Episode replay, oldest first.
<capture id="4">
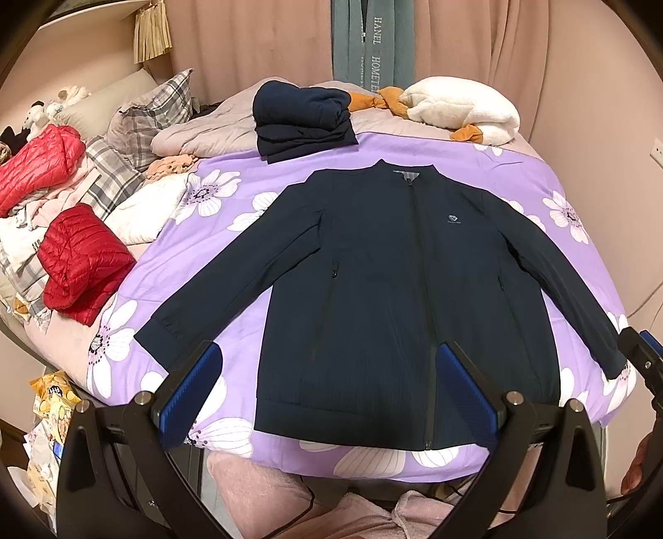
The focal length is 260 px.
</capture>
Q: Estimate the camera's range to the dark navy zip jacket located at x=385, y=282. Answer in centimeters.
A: 41.2 cm
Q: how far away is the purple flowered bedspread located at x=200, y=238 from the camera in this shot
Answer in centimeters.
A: 52.9 cm
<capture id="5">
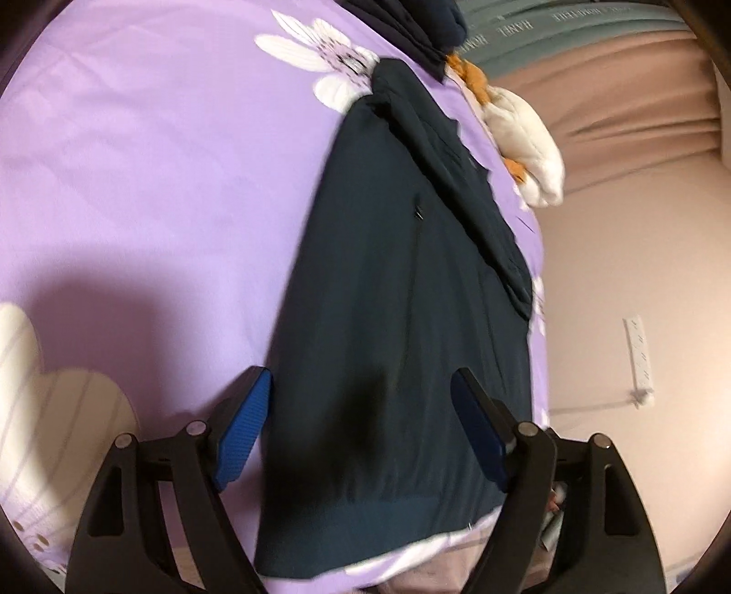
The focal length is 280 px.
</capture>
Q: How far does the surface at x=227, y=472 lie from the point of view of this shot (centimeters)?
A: 6.4 cm
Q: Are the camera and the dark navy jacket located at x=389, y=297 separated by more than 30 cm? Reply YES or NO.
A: NO
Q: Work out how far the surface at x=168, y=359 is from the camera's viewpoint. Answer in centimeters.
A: 9.0 cm
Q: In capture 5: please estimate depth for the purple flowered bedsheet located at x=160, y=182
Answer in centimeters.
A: 9.8 cm
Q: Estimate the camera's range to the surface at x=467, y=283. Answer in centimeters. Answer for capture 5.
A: 28.4 cm
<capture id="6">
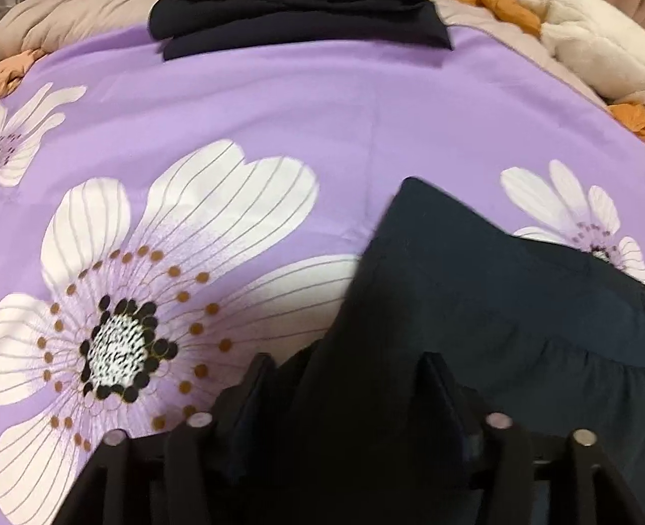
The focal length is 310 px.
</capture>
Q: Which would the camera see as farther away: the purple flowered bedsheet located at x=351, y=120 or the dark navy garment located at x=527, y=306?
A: the purple flowered bedsheet
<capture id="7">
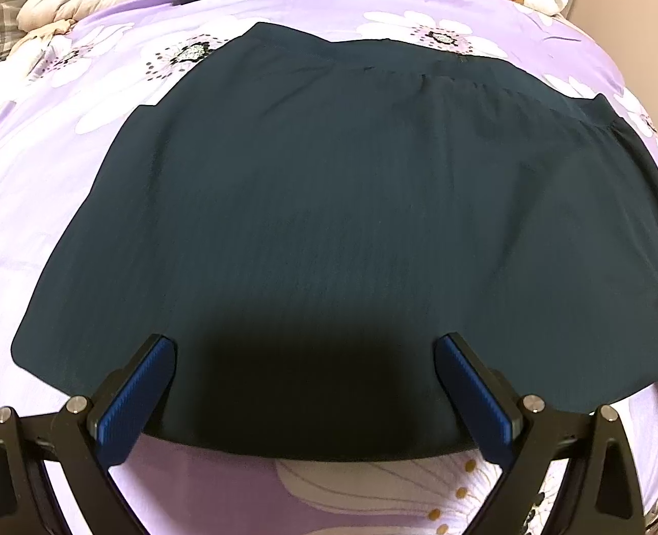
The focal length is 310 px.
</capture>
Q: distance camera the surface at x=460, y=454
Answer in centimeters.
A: 11.2 cm
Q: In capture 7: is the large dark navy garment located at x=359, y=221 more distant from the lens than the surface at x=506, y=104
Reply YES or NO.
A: NO
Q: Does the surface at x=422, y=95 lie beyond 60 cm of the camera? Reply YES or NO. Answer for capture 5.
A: NO
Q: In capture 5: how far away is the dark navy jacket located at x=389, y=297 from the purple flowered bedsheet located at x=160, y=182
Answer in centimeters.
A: 15.0 cm
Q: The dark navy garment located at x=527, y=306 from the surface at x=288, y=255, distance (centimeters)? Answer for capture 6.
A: 12.3 cm
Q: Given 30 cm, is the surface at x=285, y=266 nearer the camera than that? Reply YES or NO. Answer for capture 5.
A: YES
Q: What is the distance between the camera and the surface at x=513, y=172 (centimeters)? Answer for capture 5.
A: 75.1 cm
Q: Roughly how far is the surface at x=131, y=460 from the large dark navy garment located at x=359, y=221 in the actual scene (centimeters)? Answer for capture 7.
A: 15.0 cm
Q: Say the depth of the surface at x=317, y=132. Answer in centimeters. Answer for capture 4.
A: 69.6 cm
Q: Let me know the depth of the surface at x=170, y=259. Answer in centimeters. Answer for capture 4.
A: 48.9 cm
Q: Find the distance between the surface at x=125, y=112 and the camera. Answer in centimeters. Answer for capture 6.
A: 18.3 cm
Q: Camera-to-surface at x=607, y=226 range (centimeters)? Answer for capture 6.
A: 20.9 cm
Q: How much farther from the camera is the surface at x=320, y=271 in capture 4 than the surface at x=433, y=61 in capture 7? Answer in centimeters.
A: 21.8 cm
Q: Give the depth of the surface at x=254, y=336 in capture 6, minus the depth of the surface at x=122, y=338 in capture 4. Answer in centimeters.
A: -23.8 cm
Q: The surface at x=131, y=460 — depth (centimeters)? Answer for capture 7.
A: 9.7 cm
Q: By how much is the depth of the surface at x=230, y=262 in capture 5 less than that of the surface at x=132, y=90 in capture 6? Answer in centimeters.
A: 7.8 cm
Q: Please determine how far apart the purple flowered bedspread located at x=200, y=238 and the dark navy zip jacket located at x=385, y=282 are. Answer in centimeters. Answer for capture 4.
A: 41.8 cm
